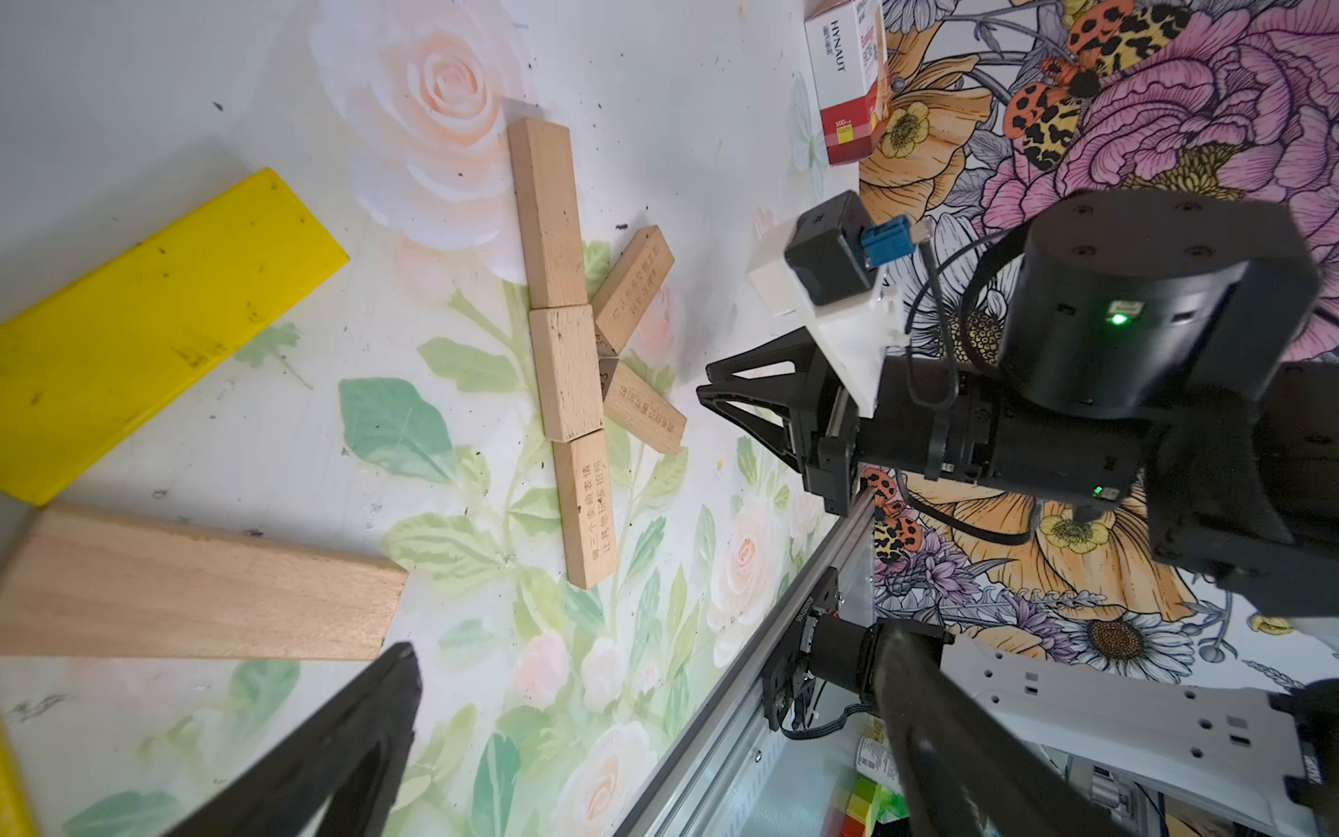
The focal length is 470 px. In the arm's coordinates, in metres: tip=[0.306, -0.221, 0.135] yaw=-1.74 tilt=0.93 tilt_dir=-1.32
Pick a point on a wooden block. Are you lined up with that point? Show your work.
Wooden block: pixel (114, 585)
Spot straight below the gripper: (388, 519)
Error right in the image ≈ -0.068 m
Error up in the image ≈ 0.008 m, after correcting for the viewing angle (in raw pixels, the point is below the landing spot)
Image right, in the arm's axes = (cos(yaw), sin(yaw)) = (cos(-1.74), sin(-1.74)) = (-0.168, -0.986)
Image up, in the arm's axes = (-sin(yaw), cos(yaw)) = (0.986, -0.168)
Move = error right × image right + error up × image up = -0.068 × (-0.168, -0.986) + 0.008 × (0.986, -0.168) = (0.019, 0.066) m
Goal = tip + move = (0.306, -0.221) + (0.019, 0.066) = (0.325, -0.155) m
Distance to move = √(0.019² + 0.066²) = 0.069 m
Lined up (within 0.02 m)? 0.069 ≥ 0.02, so no
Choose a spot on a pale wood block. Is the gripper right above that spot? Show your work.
Pale wood block: pixel (583, 455)
Spot straight below the gripper: (388, 519)
Error right in the image ≈ 0.087 m
Error up in the image ≈ 0.009 m
Image right, in the arm's axes = (cos(yaw), sin(yaw)) = (cos(-1.74), sin(-1.74)) = (-0.168, -0.986)
Image up, in the arm's axes = (-sin(yaw), cos(yaw)) = (0.986, -0.168)
Move = error right × image right + error up × image up = 0.087 × (-0.168, -0.986) + 0.009 × (0.986, -0.168) = (-0.006, -0.087) m
Goal = tip + move = (0.306, -0.221) + (-0.006, -0.087) = (0.300, -0.308) m
Distance to move = √((-0.006)² + (-0.087)²) = 0.087 m
Lined up (within 0.02 m)? 0.087 ≥ 0.02, so no
